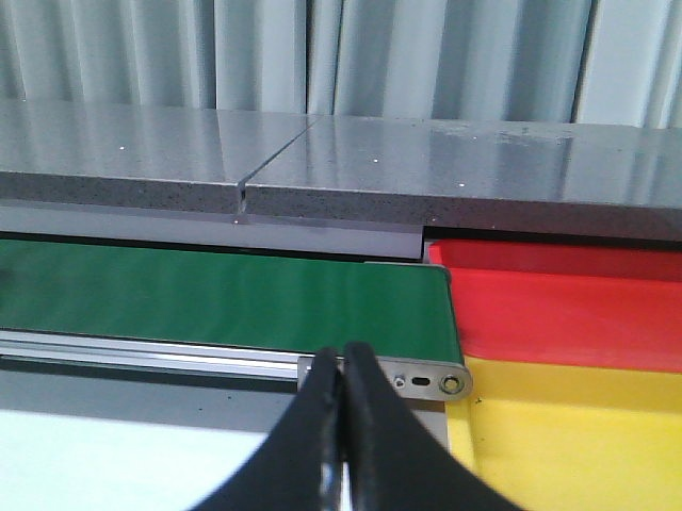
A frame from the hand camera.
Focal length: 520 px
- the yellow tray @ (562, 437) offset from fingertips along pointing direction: 21 centimeters
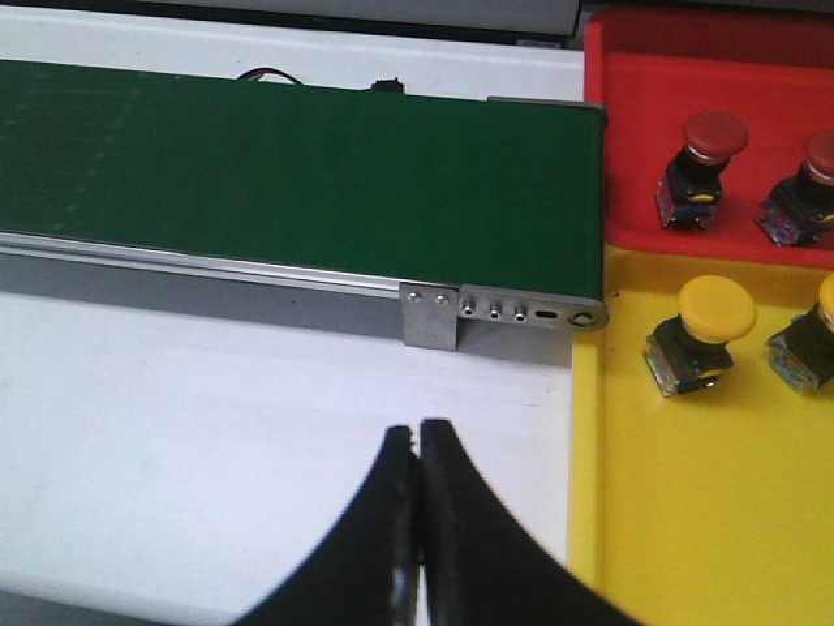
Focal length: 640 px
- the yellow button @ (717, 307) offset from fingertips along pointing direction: 20 centimeters
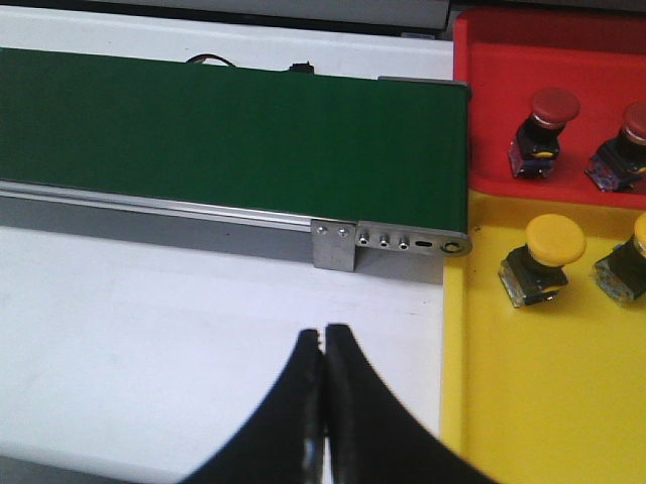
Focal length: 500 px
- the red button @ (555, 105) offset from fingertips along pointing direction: 30 centimeters
